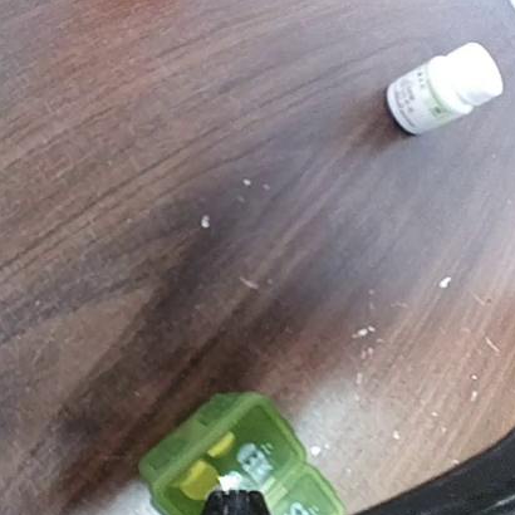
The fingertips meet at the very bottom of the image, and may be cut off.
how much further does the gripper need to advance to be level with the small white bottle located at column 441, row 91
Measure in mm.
113 mm.

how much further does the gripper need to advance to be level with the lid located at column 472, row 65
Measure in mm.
105 mm.

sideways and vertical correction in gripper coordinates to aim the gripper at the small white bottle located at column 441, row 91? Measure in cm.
Right by 8.9 cm, up by 10.2 cm.

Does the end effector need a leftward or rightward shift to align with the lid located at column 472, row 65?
Right.

